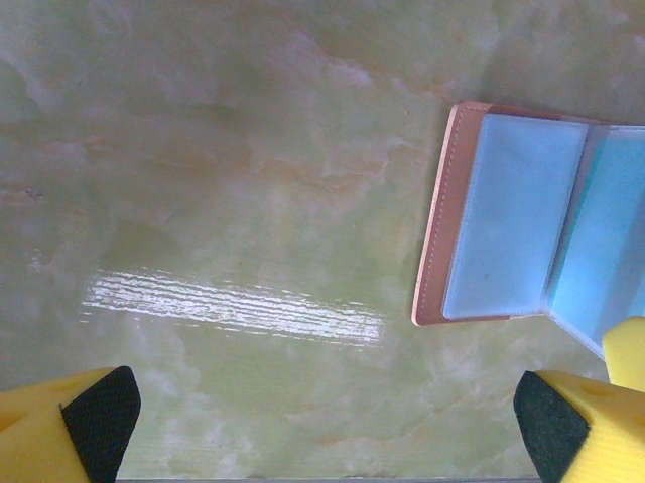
What distance is there between the surface at (182,189) and the surface at (589,236) (cm)? Number only.
18.5
distance from the surface at (2,137) to the surface at (419,167) (cm)? Number only.
15.1
Quick one: depth of the surface at (207,88) (cm)? Number only.
13.8
Roughly how far is the surface at (207,88) from the surface at (112,153) in the actual scene (cm)? Number only.
4.0
I'd like the distance from the camera to the surface at (2,137). Give it in cm. Number only.
12.4
Is it the case that the surface at (182,189) lies farther from the camera than the surface at (505,292)? Reply YES or NO.
NO
Does the surface at (589,236) appear closer to the camera than the surface at (112,153) in this picture? Reply YES or NO.
NO
How far does the surface at (419,167) lie from the point of view of this shot (cm)? Number only.
17.2
